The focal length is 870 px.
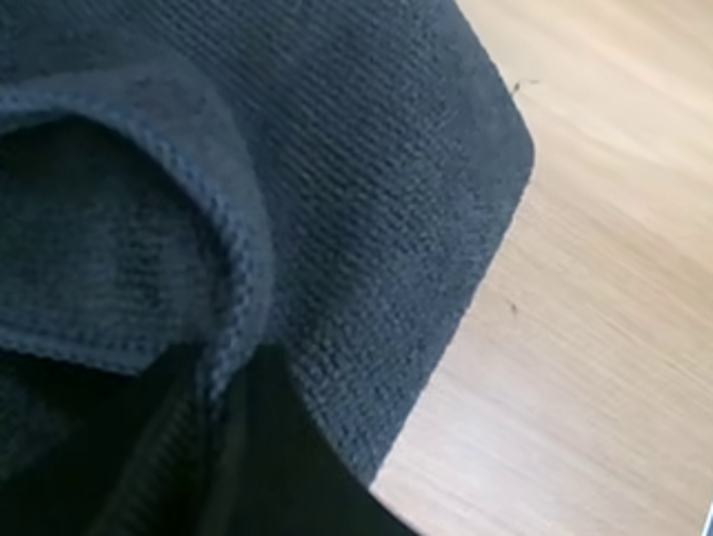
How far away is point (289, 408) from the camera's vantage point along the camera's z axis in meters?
0.104

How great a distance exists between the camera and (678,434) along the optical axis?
0.776ft

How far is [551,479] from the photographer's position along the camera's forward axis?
0.727ft

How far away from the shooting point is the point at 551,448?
0.222m

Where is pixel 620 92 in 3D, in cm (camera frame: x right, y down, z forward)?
(7.3, -4.9, 23.9)

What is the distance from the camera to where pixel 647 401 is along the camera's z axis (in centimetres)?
23.4

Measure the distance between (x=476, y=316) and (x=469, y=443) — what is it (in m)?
0.030

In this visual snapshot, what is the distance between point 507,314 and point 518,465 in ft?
0.119

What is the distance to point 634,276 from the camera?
235 millimetres

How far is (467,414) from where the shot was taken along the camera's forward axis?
214mm

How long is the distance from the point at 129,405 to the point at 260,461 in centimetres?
2.0

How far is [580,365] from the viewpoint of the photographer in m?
0.227

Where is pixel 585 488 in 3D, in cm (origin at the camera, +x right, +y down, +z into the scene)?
(5.7, 5.4, 22.5)

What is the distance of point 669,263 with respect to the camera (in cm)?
24.0

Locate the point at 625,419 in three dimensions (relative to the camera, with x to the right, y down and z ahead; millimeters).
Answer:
(69, 38, 231)
